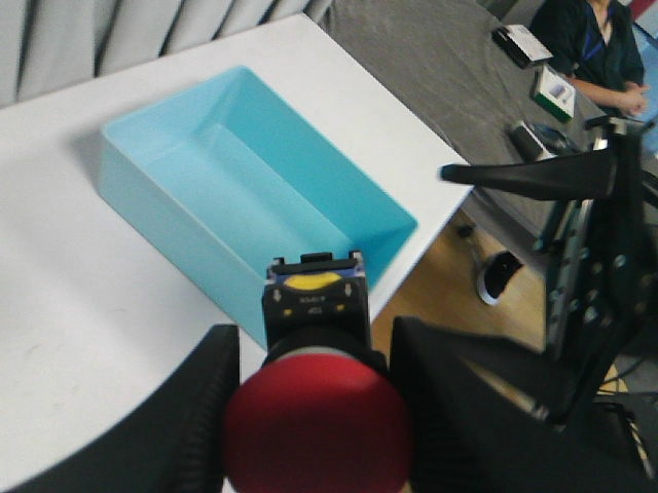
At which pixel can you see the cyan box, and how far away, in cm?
x=256, y=174, 69.4 cm
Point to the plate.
I don't see the plate anywhere in the frame.
